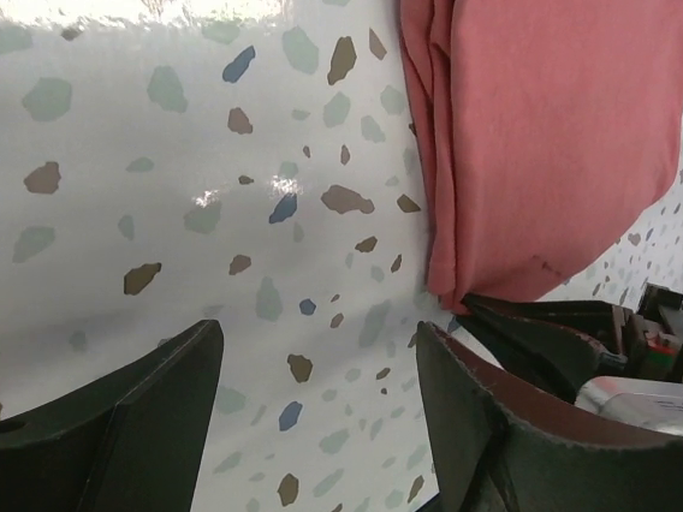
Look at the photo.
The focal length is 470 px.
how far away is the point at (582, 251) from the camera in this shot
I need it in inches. 12.3 inches
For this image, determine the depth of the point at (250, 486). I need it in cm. 22.7 centimeters
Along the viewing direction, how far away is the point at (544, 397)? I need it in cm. 8.6 centimeters
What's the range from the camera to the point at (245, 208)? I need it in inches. 7.3 inches
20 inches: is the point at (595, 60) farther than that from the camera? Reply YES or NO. NO
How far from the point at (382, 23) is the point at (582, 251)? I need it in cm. 20.8 centimeters
